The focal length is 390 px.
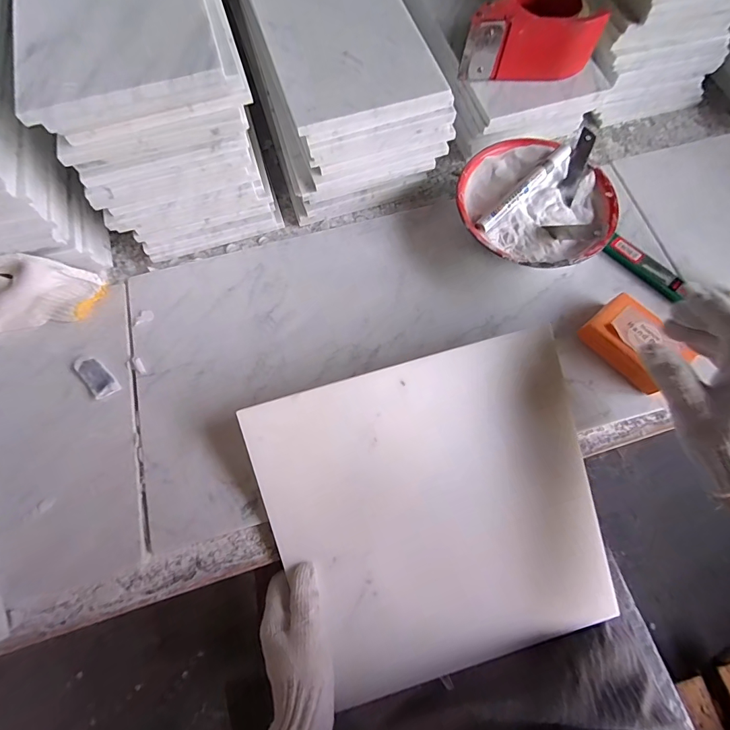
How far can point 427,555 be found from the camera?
1.203 ft

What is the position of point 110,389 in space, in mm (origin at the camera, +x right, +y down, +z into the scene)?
(-266, 26, 409)

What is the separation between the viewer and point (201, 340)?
0.43 metres

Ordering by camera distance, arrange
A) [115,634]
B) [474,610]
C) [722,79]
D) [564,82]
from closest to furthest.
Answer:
[474,610], [564,82], [722,79], [115,634]

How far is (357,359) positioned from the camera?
0.42m

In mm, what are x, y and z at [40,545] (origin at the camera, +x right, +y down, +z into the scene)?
(-304, 170, 366)

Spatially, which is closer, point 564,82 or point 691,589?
point 564,82

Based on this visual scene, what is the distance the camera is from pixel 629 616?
0.48m

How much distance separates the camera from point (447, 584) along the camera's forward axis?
36.4cm

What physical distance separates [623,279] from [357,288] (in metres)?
0.31

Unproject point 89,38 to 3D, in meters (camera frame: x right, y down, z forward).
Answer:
(-0.220, -0.261, 0.312)

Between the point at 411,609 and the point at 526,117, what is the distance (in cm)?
54.6

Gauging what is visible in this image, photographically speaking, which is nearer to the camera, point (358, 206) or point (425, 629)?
point (425, 629)

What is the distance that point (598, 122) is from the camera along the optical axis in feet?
1.73

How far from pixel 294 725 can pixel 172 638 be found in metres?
0.97

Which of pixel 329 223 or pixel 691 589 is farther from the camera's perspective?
pixel 691 589

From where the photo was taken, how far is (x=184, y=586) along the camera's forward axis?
0.37 meters

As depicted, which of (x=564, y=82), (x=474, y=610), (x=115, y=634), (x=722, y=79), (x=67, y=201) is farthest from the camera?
(x=115, y=634)

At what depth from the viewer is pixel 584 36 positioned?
425 millimetres

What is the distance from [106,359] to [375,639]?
0.39m

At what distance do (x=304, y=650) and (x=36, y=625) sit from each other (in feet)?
0.82

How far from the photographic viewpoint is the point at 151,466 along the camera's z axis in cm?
38.9

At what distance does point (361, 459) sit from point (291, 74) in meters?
0.38
